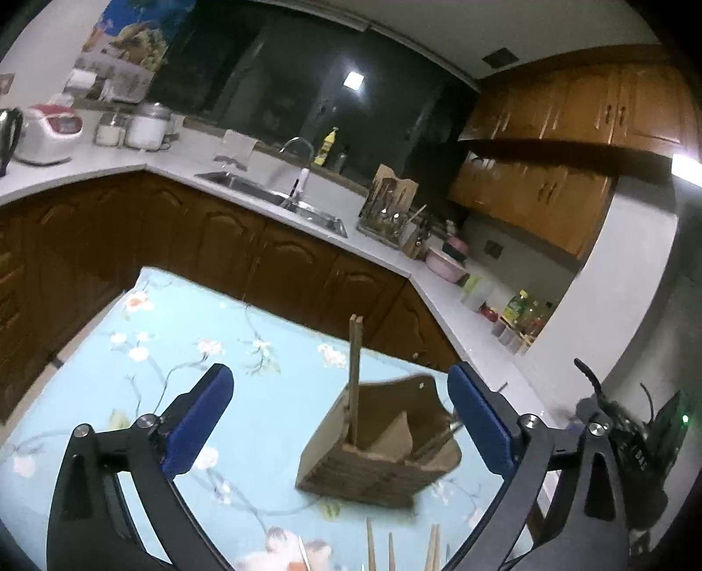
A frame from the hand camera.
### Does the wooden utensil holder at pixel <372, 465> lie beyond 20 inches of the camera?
no

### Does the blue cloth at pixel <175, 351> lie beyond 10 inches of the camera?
yes

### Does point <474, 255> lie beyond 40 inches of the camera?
yes

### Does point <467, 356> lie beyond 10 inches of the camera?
yes

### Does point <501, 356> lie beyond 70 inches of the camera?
no

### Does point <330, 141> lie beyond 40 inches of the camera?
yes

